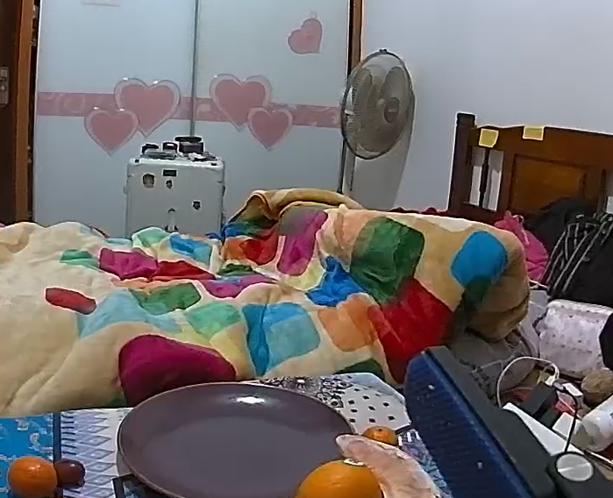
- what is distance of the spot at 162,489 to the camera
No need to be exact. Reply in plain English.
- The distance from the camera to the spot at 162,489 is 1 foot.
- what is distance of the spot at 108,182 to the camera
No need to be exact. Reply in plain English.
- The distance from the camera to the spot at 108,182 is 7 feet.
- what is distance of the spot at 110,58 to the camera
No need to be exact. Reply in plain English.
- The distance from the camera to the spot at 110,58 is 7 feet.
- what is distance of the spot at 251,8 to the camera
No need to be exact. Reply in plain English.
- The distance from the camera to the spot at 251,8 is 7 feet.
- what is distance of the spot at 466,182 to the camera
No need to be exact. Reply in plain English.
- The distance from the camera to the spot at 466,182 is 6 feet.
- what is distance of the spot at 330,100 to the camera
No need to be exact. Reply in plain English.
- The distance from the camera to the spot at 330,100 is 8 feet.
